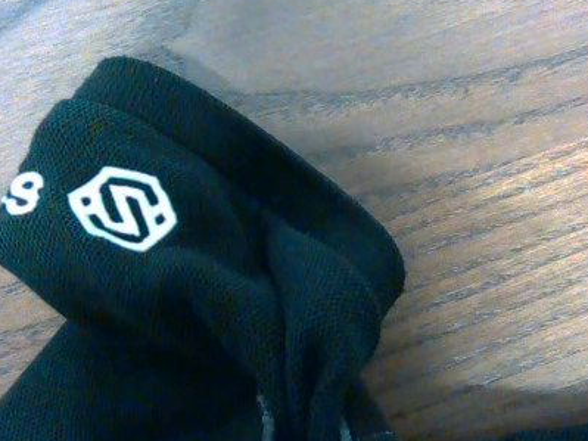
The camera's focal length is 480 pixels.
* **the white logo at pixel (121, 207) offset from gripper (L/R):** 4 cm left.
* **gripper tip distance to the black fabric at pixel (220, 317):** 2 cm.
* **the white logo at pixel (121, 207) height off gripper centerline, wrist view:** 3 cm up.
